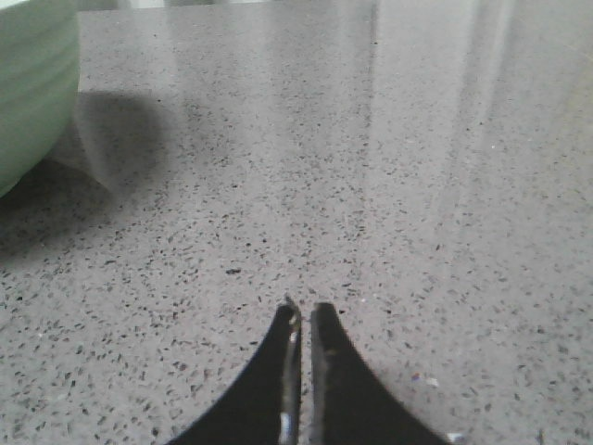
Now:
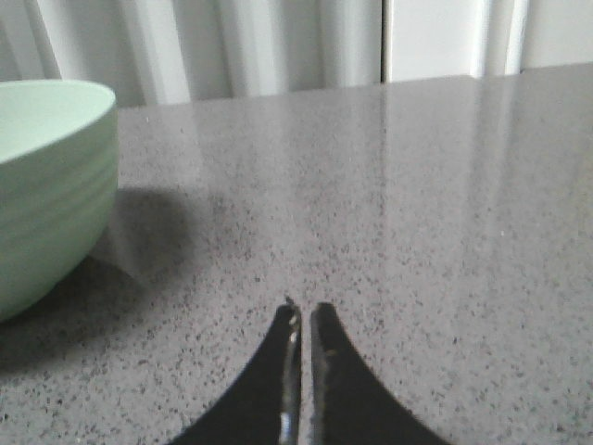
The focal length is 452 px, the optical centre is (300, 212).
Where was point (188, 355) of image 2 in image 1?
[159, 256]
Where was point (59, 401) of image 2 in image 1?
[19, 298]
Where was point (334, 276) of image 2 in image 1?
[315, 184]
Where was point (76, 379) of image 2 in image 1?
[38, 277]
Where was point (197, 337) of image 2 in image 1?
[169, 240]
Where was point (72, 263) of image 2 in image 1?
[30, 158]
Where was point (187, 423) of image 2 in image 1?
[157, 320]
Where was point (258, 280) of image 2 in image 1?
[235, 186]
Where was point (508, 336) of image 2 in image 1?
[492, 244]
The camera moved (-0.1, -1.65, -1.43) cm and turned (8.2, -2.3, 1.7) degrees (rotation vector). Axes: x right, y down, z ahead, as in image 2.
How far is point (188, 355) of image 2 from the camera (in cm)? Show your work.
Same point in image 1: (159, 256)
Lens distortion: small
With the camera's turn undone = (159, 256) rotated by (-8.2, 2.3, -1.7) degrees = (178, 326)
Disparity in y = 326 − 355 = -29 px
Pixels from centre = 326 − 212 = 114 px
Depth = (focal length × move down − pixels from centre × move ahead) / disparity = (452 × (-1.65) − 114 × (-1.43)) / (-29) = (-745.8 − (-163.02)) / (-29) = -582.78 / (-29) = 20.1 cm
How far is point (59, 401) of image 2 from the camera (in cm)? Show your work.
Same point in image 1: (19, 298)
Lens distortion: small
With the camera's turn undone = (19, 298) rotated by (-8.2, 2.3, -1.7) degrees = (37, 373)
Disparity in y = 373 − 401 = -28 px
Pixels from centre = 373 − 212 = 161 px
Depth = (focal length × move down − pixels from centre × move ahead) / disparity = (452 × (-1.65) − 161 × (-1.43)) / (-28) = (-745.8 − (-230.23)) / (-28) = -515.57 / (-28) = 18.4 cm
